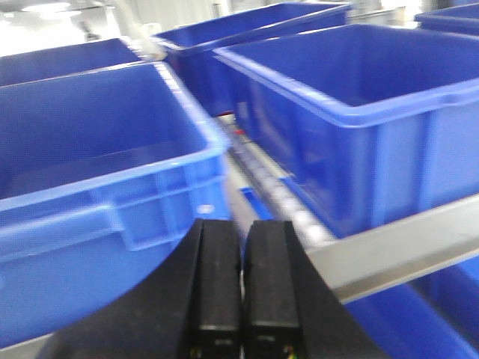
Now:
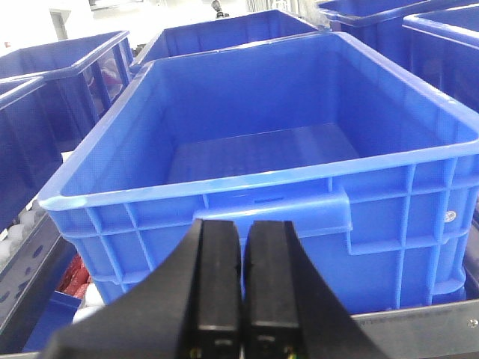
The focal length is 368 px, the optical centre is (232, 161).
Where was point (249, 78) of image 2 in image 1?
[80, 105]
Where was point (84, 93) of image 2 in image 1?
out of view
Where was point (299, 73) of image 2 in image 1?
[128, 98]
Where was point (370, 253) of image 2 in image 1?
[149, 249]
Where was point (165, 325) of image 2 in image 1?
on the gripper
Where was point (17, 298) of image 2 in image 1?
out of view
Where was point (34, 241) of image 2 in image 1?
out of view
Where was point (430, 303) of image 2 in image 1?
hidden
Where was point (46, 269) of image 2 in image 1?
out of view
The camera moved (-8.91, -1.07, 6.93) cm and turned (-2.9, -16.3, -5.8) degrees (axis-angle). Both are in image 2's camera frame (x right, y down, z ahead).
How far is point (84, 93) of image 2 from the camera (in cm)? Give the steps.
Same point in image 1: out of view, so can't triangulate
Estimated depth ~ 66.0 cm
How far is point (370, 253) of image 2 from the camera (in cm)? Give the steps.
Same point in image 1: (149, 249)
Lens distortion: small
Corrected for the turn = (149, 249) rotated by (2.9, 16.3, 5.8) degrees = (248, 224)
Disparity in x = 248 - 370 = -122 px
Pixels from centre = 248 - 232 = 16 px
Depth = (focal length * move right - pixels from centre * move ahead) / disparity = (368 * (-8.91) - 16 * 6.93) / (-122) = (-3278.88 - 110.88) / (-122) = -3389.76 / (-122) = 27.8 cm
